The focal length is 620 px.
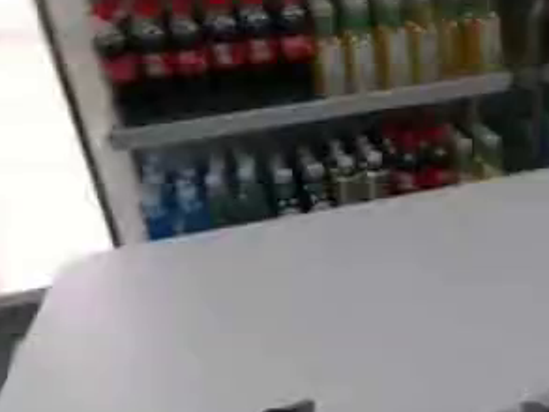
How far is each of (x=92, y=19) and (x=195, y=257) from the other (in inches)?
34.92

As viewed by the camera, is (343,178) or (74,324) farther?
(343,178)

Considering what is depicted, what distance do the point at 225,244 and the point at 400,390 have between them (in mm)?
289

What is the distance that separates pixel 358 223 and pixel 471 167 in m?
0.917

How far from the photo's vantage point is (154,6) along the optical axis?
54.83 inches

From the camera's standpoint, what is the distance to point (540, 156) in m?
1.376

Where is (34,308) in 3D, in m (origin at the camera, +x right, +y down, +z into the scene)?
(-0.756, 0.335, 2.125)

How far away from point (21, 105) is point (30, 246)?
0.441 m

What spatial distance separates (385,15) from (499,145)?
0.404 metres

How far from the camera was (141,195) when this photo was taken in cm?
145.6

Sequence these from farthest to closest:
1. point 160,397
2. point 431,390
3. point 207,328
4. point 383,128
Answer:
point 383,128, point 207,328, point 160,397, point 431,390

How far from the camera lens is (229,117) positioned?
4.401 feet

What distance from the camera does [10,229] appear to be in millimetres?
2073

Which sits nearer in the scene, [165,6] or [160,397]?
[160,397]

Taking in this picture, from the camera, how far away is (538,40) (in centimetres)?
127.0

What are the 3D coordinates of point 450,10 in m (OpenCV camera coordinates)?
(0.388, -0.428, 1.350)

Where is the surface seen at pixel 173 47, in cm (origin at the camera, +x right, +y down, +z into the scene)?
(-19.4, -31.4, 133.4)

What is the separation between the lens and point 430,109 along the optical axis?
156.6 cm

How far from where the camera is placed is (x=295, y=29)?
52.76 inches

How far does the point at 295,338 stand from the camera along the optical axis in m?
0.458

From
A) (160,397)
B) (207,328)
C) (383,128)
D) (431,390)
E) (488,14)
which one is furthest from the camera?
(383,128)

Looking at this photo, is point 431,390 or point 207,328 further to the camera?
point 207,328

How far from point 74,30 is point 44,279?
105.6 cm
